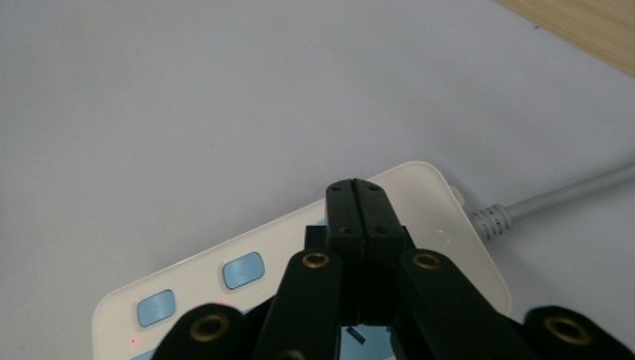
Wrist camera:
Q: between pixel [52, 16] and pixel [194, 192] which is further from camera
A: pixel [52, 16]
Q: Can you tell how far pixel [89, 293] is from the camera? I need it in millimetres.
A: 186
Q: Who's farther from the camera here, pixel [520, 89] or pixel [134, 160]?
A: pixel [134, 160]
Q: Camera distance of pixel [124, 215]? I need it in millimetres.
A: 199
